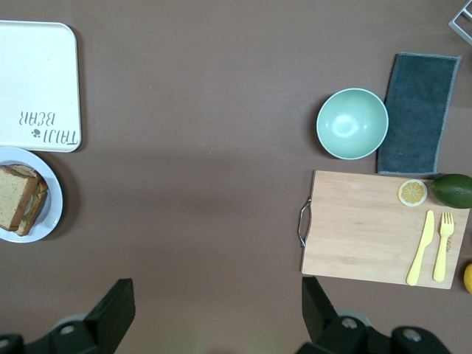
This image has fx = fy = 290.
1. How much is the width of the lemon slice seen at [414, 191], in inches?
2.3
